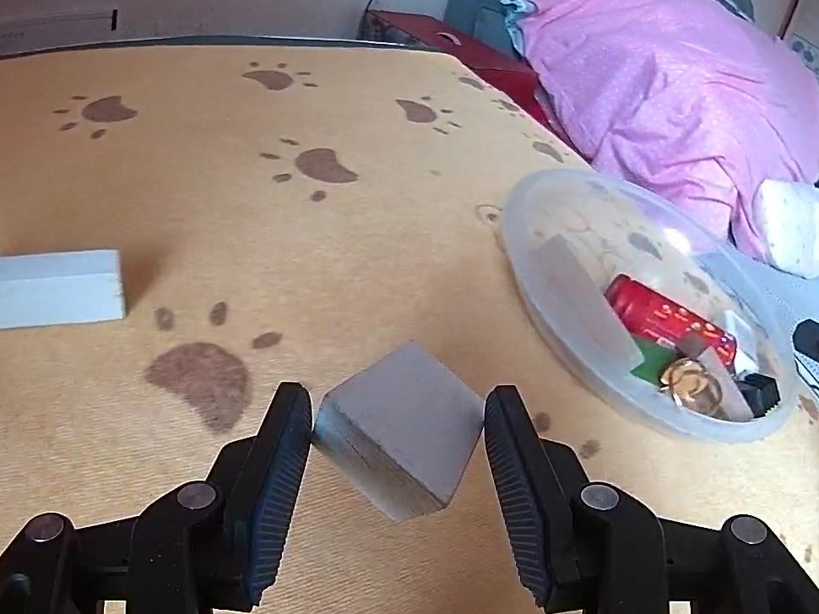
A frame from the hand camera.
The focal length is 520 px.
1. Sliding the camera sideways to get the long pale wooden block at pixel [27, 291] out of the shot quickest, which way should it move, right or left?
right
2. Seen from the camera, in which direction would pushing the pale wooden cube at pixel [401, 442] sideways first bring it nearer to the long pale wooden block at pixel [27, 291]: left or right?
left
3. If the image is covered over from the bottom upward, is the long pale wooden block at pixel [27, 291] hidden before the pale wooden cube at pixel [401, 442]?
no
